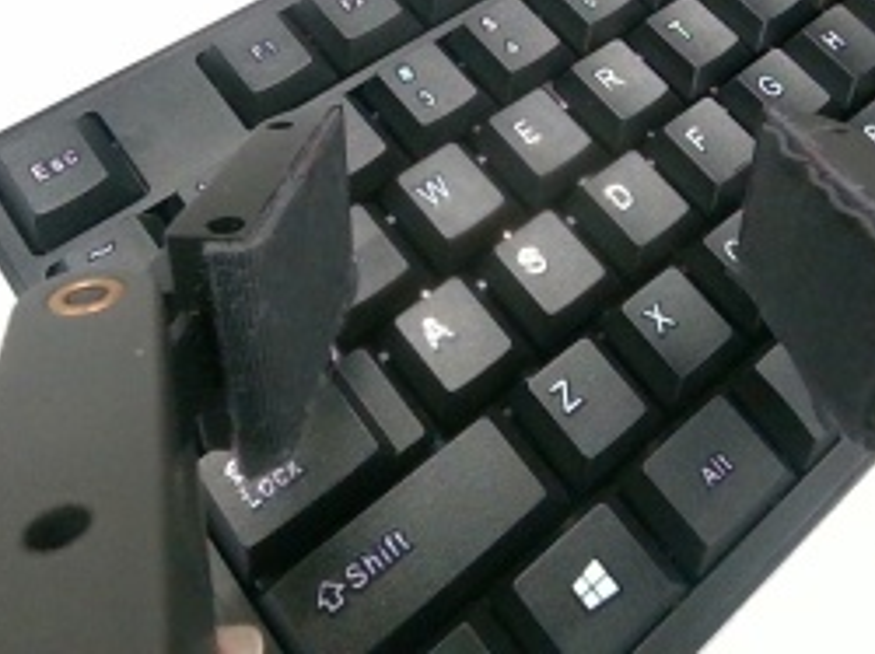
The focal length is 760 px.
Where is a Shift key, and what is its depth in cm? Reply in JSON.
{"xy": [397, 568], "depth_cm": 9.9}
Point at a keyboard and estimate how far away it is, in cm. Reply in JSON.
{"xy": [572, 463], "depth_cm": 10.8}
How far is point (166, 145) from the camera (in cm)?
12.5
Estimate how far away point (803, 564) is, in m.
0.121
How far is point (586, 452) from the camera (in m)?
0.107
